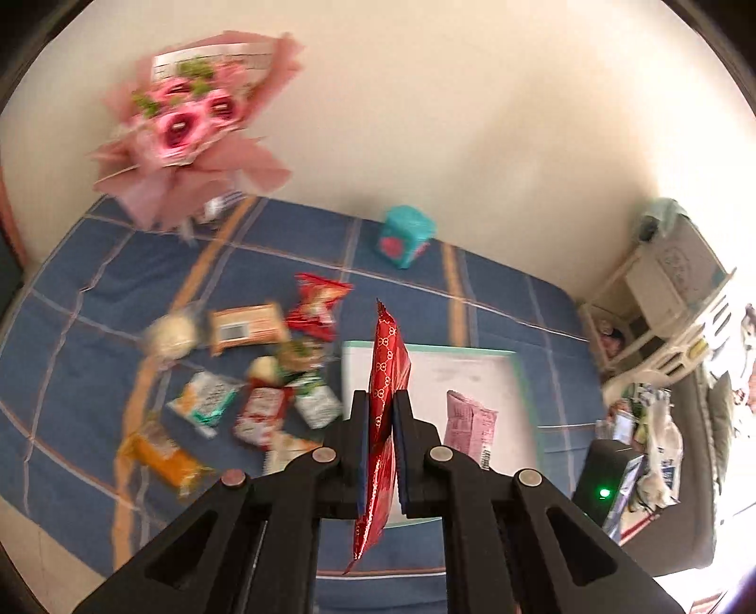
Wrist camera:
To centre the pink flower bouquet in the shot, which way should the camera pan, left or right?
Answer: Left
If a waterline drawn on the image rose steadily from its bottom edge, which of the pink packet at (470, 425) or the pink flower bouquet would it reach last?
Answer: The pink flower bouquet
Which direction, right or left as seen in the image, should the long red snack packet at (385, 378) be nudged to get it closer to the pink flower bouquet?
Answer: Left
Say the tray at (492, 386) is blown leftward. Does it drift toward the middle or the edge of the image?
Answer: The middle
